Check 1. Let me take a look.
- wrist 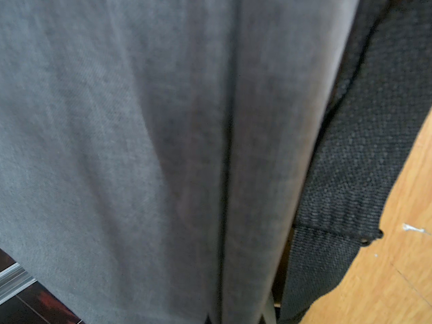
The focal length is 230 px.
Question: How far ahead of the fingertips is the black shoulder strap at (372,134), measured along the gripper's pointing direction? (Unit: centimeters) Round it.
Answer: About 1 cm

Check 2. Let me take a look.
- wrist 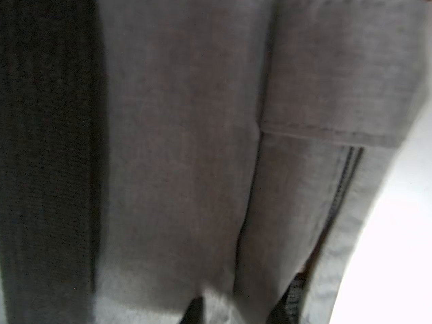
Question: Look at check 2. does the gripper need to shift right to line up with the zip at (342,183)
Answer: Yes

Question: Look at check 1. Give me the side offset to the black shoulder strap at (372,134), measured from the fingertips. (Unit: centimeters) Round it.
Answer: Right 5 cm

